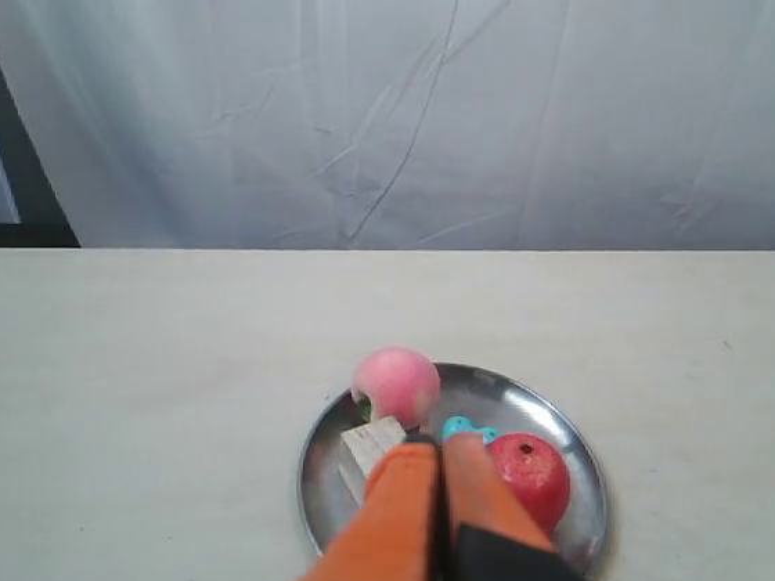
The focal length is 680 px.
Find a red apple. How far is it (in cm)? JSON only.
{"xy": [529, 462], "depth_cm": 53.2}
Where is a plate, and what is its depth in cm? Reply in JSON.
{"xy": [480, 394], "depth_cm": 67.1}
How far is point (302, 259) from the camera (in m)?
0.809
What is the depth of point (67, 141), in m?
0.845
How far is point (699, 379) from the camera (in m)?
0.737
